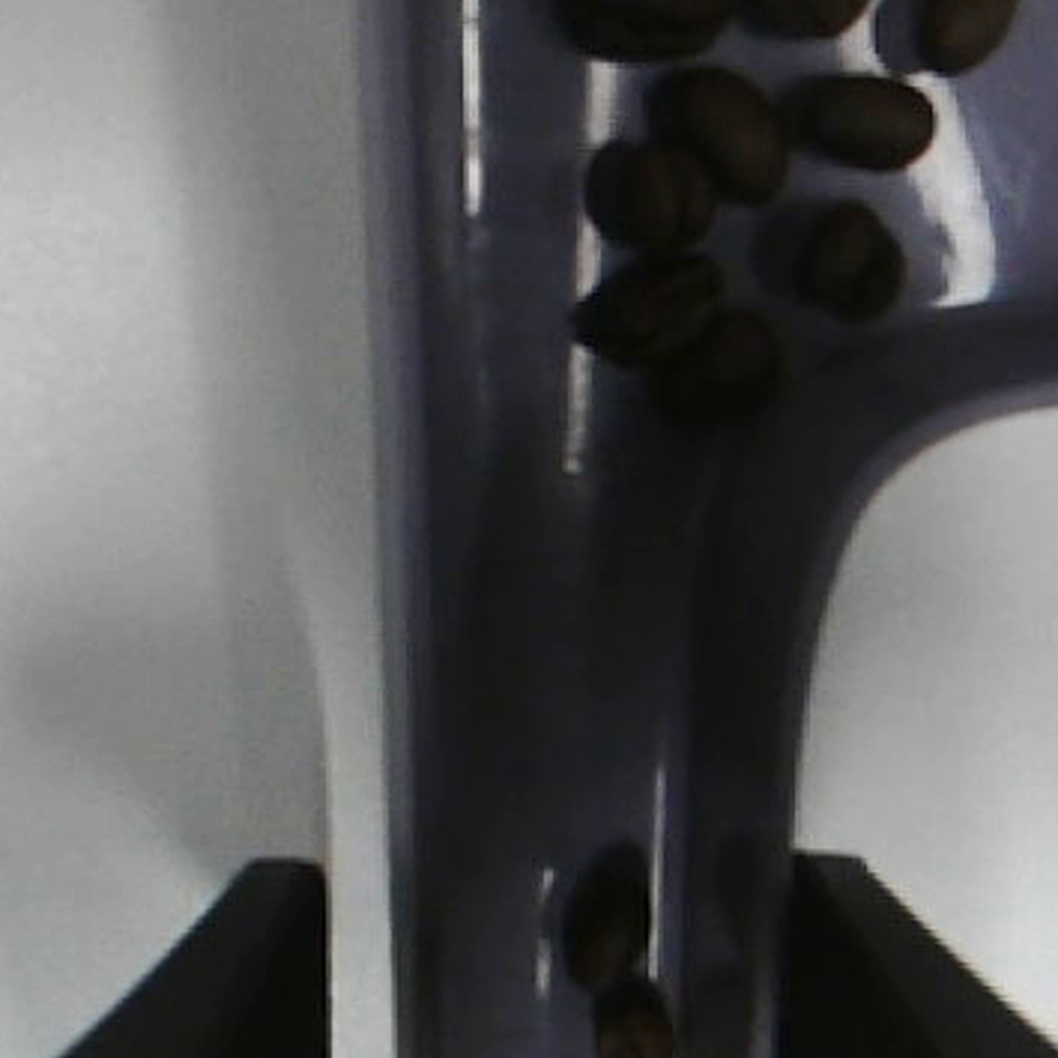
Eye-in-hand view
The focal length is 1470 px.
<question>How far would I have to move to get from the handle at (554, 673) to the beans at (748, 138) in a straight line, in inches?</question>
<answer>2 in</answer>
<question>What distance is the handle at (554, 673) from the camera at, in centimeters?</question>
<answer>13 cm</answer>
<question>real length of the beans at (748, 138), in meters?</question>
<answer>0.01 m</answer>
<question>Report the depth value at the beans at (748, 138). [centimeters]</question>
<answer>11 cm</answer>
